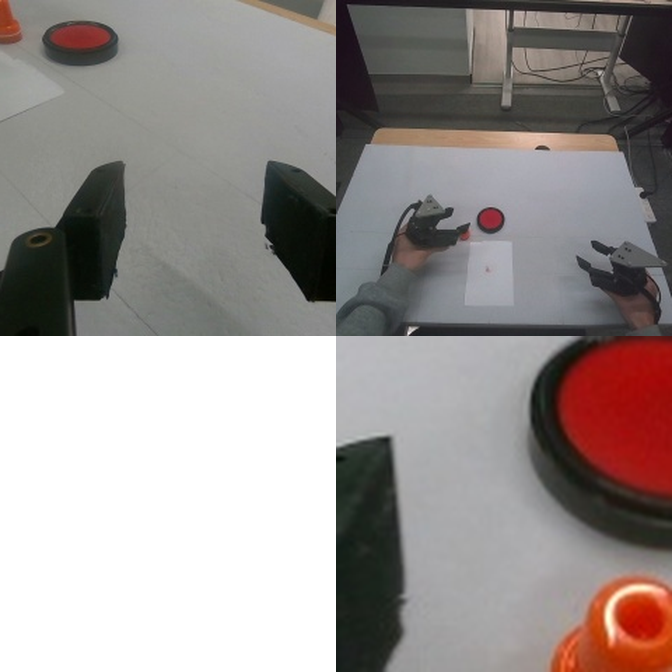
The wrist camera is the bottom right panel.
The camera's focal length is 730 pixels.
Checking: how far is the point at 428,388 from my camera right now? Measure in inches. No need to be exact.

around 8 in

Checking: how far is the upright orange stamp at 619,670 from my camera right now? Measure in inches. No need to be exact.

around 5 in

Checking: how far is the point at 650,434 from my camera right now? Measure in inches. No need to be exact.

around 7 in

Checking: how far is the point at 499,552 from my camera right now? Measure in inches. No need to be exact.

around 7 in

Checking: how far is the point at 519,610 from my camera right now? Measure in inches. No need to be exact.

around 6 in

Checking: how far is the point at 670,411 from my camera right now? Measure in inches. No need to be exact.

around 7 in

